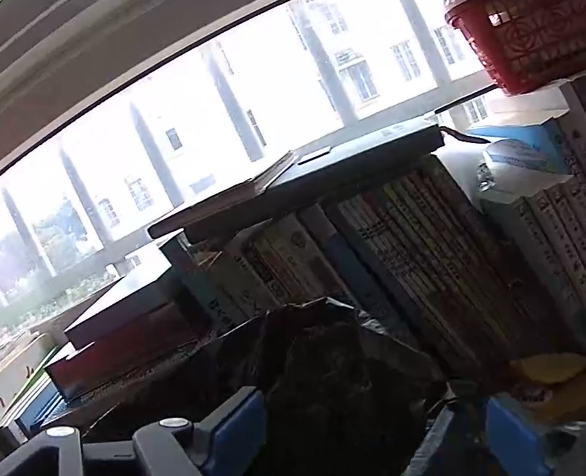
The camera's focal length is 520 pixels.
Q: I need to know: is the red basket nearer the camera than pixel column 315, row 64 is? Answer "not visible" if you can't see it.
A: Yes
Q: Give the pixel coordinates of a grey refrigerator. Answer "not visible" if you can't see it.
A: not visible
